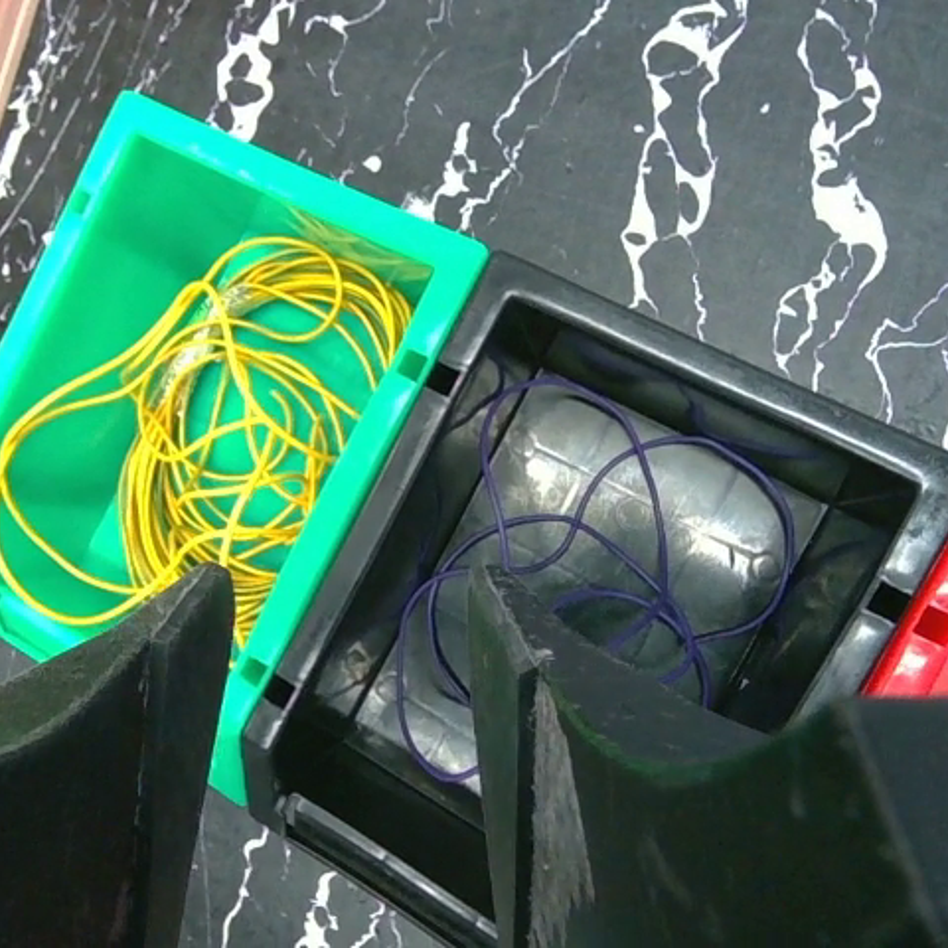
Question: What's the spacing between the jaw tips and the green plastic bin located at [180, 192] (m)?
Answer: My estimate: 0.16 m.

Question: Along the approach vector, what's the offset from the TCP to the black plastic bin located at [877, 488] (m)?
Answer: Roughly 0.04 m.

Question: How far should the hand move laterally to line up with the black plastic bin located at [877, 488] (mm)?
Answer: Approximately 124 mm to the right.

